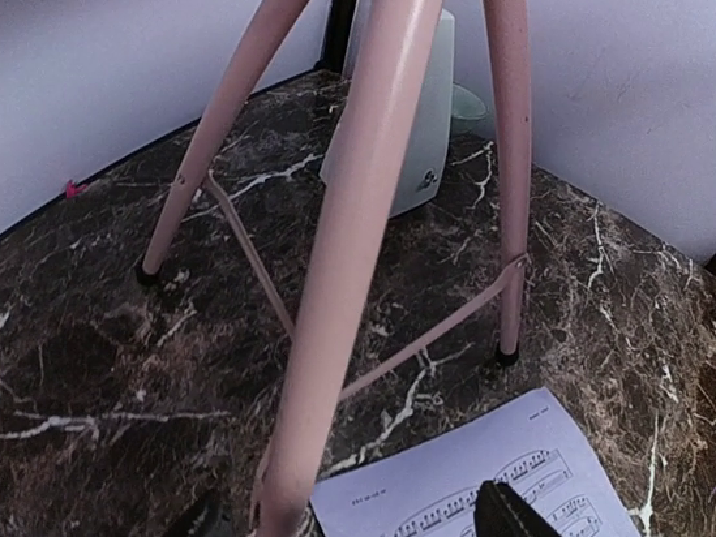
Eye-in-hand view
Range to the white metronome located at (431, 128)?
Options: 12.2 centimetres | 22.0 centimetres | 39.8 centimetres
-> 39.8 centimetres
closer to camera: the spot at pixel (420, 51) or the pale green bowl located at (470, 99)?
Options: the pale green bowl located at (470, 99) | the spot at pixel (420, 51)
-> the spot at pixel (420, 51)
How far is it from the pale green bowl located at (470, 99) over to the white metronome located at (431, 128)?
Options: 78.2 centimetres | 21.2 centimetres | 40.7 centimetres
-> 21.2 centimetres
